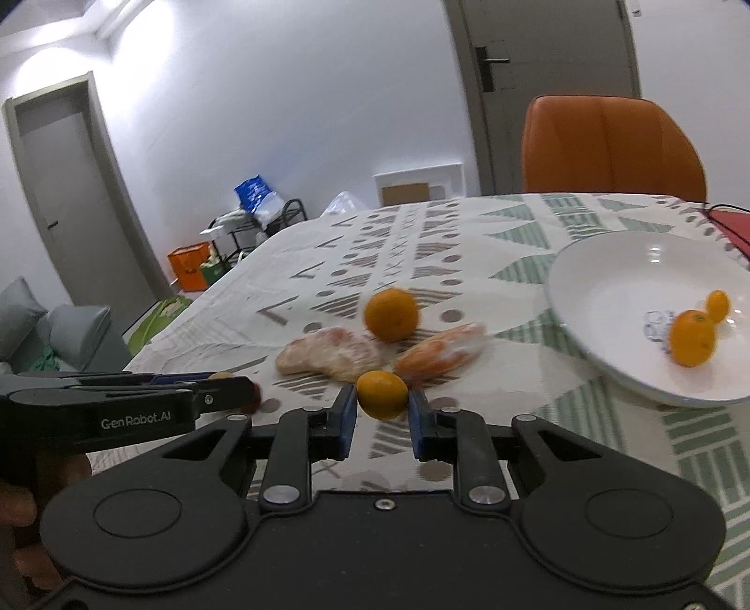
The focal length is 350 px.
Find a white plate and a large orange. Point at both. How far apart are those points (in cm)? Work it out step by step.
White plate: at (615, 289), depth ≈ 25.4 cm
Large orange: at (392, 312), depth ≈ 26.7 cm
Offset across the image ≈ 19.3 cm
Depth offset = 26.7 - 25.4 = 1.3 cm
Distance = sqrt(offset across the image^2 + depth offset^2) = sqrt(19.3^2 + 1.3^2) = 19.3 cm
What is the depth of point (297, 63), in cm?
148.6
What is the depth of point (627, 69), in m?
1.06
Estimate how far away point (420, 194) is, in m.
1.73
